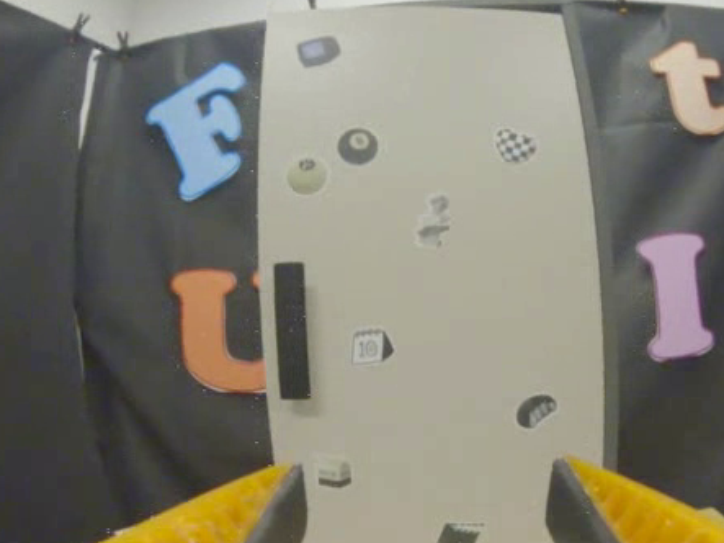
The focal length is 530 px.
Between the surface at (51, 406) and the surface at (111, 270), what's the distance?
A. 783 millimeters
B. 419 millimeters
B
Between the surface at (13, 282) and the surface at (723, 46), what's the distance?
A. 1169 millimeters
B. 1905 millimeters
B
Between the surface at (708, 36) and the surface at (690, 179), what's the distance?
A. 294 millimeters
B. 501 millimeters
B
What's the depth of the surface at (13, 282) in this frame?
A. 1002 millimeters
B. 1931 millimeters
A
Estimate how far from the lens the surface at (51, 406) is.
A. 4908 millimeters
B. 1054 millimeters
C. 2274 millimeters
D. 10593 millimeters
B
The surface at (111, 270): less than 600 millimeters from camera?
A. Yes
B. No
B
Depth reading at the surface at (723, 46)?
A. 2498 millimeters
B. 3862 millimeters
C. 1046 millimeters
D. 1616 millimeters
C
